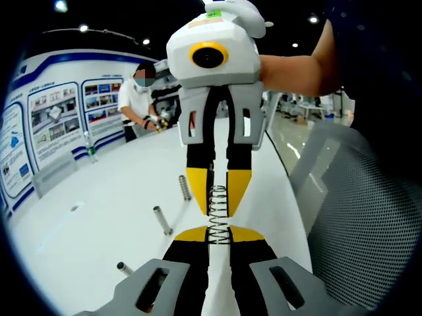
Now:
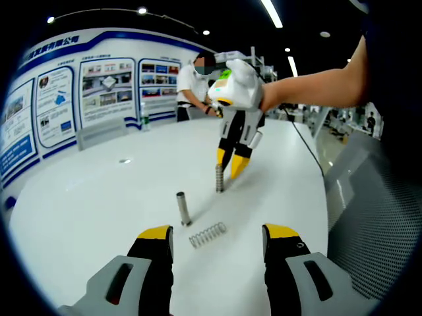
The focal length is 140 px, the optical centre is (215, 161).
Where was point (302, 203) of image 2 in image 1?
[271, 223]
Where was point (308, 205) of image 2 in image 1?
[278, 223]
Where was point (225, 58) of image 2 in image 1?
[166, 65]
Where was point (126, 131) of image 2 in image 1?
[76, 166]
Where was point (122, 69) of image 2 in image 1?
[67, 96]
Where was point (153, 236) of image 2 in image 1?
on the gripper
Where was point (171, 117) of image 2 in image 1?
[119, 138]
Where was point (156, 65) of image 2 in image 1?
[99, 85]
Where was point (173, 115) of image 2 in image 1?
[120, 136]
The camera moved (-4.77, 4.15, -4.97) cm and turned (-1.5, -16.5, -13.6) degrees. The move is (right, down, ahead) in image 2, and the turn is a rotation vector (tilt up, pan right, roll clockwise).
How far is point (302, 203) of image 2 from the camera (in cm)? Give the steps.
Same point in image 1: (271, 223)
Lens distortion: too large to triangulate
Estimated depth ≈ 22.3 cm
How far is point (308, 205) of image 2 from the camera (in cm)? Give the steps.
Same point in image 1: (278, 223)
Lens distortion: too large to triangulate
Estimated depth ≈ 21.5 cm
